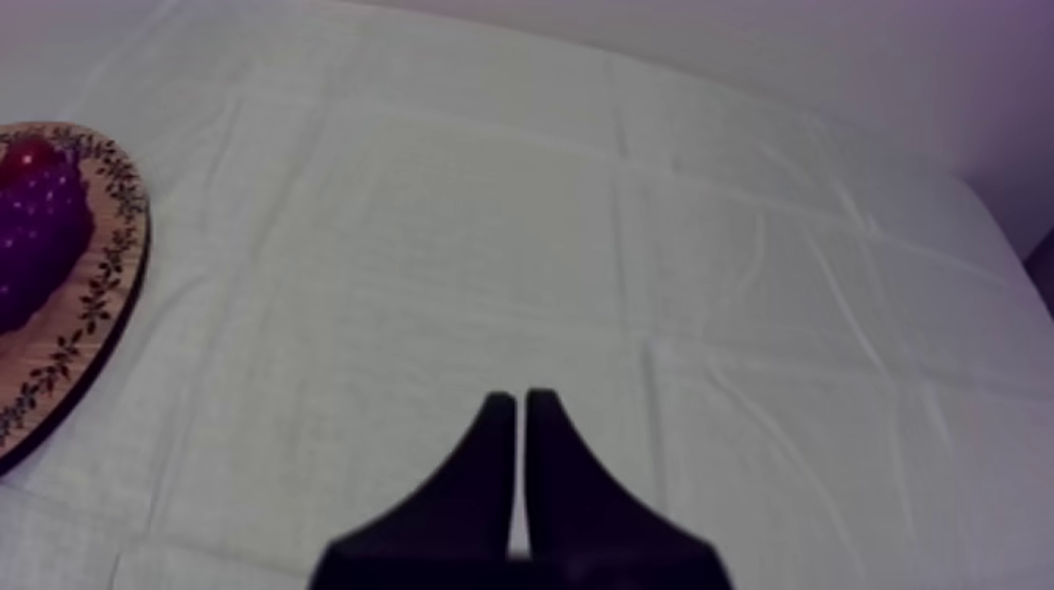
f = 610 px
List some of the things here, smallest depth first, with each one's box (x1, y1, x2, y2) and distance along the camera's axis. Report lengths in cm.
1. round wooden board: [0, 122, 149, 474], 23.9 cm
2. purple grape bunch: [0, 152, 94, 333], 25.3 cm
3. white tablecloth: [0, 0, 1054, 590], 38.8 cm

